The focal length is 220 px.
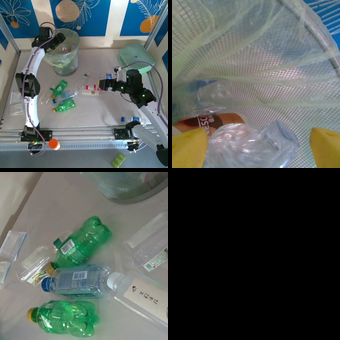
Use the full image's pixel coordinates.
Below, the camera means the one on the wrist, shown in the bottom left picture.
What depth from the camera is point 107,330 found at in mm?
388

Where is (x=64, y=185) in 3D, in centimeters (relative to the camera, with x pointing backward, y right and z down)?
(-67.8, -6.0, -21.7)

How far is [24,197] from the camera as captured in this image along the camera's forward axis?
842 millimetres

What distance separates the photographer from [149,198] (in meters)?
0.452

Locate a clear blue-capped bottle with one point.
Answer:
[76, 281]

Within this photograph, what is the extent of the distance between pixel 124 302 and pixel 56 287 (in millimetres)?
153

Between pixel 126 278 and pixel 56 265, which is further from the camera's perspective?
pixel 56 265

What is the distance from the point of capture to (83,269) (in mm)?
404

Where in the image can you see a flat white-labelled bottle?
(161, 305)

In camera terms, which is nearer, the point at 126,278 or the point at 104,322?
the point at 126,278

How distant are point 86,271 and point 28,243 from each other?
0.326 meters

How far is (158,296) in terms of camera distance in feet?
0.979

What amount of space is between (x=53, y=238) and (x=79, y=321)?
0.284 metres

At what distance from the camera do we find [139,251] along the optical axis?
368mm

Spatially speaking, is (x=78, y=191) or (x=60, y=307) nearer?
(x=60, y=307)

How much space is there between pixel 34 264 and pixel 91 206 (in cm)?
20.1

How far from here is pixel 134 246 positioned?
37.7cm

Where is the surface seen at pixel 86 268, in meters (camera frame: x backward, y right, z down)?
(-0.400, 0.005, 0.022)

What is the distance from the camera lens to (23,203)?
83.0 cm
